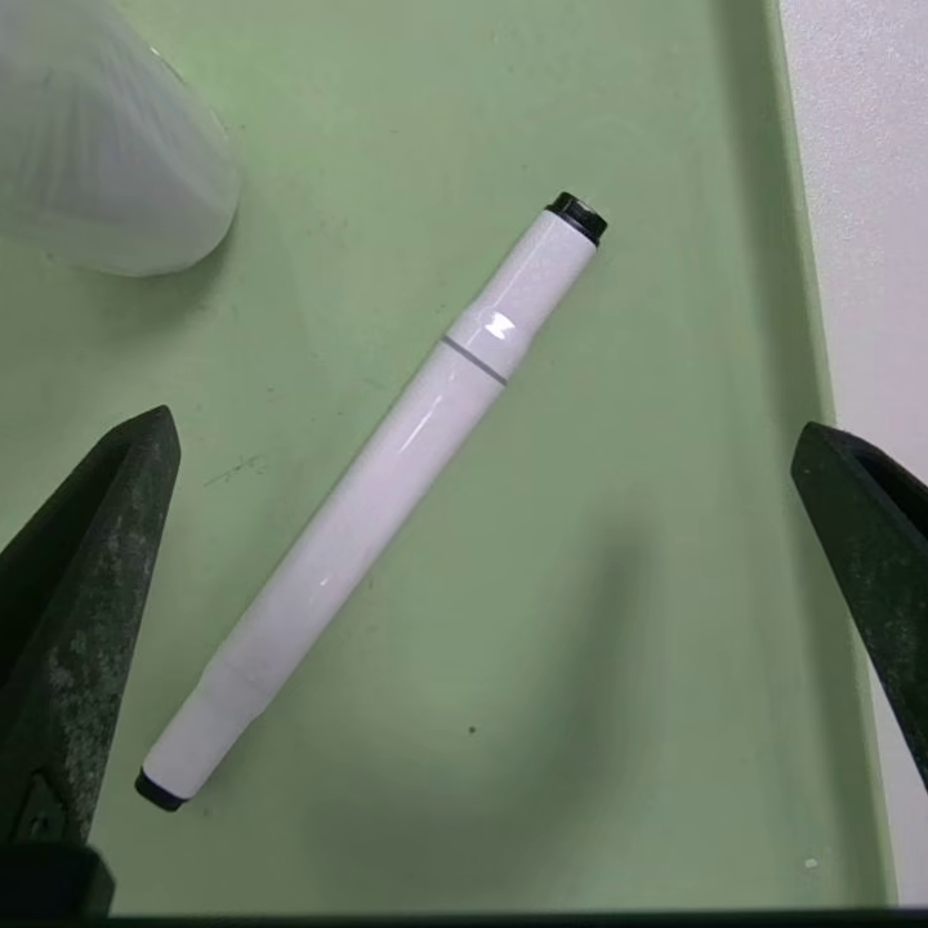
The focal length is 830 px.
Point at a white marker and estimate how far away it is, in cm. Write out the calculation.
Location: (450, 395)
Edges: (156, 803), (584, 206)
Size in pixels = sqrt((584 - 156)^2 + (803 - 206)^2) = 735 px
Actual size ≈ 15.2 cm
Depth = focal length * actual size / size in pixels = 830 * 15.2 / 735 = 17.2 cm
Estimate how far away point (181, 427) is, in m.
0.180
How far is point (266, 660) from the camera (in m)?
0.172
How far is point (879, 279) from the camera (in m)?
0.177
